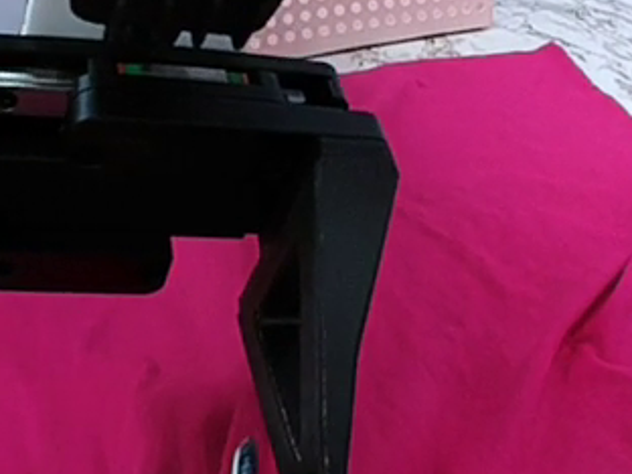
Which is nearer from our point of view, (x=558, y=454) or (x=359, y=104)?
(x=558, y=454)

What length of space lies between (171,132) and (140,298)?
0.650 ft

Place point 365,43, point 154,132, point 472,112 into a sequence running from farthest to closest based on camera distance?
point 365,43 → point 472,112 → point 154,132

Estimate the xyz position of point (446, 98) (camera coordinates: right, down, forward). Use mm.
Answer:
(94, -97, 479)

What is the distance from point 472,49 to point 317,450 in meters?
0.500

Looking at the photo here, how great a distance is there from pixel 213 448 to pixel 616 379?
0.159m

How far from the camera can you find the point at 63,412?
0.262 metres

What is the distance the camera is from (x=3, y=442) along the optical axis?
0.249 m

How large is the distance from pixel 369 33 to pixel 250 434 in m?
0.417

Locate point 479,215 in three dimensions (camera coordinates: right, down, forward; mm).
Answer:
(86, -11, 358)

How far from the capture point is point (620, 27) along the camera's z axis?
59.9 cm

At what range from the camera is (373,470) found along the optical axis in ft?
0.761

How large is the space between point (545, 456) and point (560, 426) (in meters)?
0.016

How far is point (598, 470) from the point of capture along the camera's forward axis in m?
0.224

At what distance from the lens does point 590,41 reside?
0.571 metres

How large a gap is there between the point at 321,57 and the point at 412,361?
0.362 meters

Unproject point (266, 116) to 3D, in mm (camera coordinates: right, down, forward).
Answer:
(-10, -25, 144)

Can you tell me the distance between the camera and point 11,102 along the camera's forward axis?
0.436ft

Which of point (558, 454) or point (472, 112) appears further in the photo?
point (472, 112)

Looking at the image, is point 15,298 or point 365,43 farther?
point 365,43

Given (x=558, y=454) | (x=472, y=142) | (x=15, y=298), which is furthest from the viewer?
(x=472, y=142)

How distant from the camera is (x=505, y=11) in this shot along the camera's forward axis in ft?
2.131

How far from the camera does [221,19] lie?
0.114 meters
